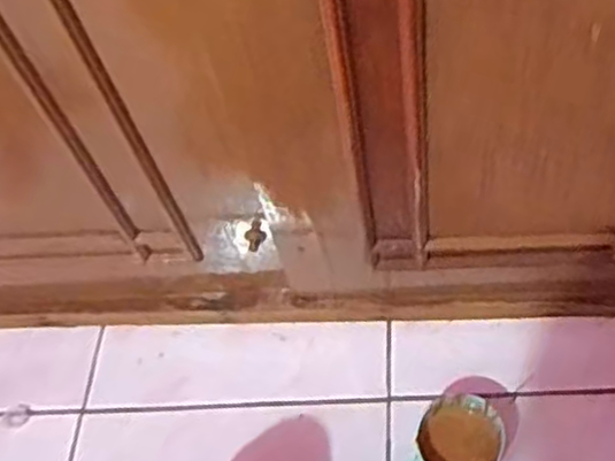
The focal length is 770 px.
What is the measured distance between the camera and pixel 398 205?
652 millimetres

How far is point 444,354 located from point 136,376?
32.3 cm

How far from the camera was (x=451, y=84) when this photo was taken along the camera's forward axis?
0.52 metres

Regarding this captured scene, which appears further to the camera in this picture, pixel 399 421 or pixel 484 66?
pixel 399 421

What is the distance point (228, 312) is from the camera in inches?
33.56

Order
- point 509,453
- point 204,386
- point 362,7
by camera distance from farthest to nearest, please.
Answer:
point 204,386
point 509,453
point 362,7

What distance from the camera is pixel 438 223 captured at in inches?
26.39

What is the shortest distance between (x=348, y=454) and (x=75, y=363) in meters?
0.32

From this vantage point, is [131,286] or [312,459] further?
[131,286]

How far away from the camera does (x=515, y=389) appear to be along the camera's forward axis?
2.517 ft

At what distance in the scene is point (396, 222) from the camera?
67.2cm

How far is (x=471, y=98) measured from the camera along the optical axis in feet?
1.75

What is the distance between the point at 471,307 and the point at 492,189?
0.723 ft

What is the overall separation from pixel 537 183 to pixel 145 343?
468 millimetres

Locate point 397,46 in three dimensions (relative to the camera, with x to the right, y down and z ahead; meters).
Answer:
(0.059, -0.118, 0.483)

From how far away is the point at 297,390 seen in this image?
32.03 inches

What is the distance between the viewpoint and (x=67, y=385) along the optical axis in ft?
2.85

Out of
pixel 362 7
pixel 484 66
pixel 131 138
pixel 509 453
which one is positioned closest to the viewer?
pixel 362 7

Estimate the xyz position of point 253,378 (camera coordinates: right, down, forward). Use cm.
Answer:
(-5.0, 15.3, 82.9)

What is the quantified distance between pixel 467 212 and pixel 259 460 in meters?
0.32

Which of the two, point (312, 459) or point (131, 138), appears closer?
point (131, 138)

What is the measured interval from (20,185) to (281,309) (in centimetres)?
34.0

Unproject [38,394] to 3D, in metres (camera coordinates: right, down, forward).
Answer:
(-0.269, 0.168, 0.871)
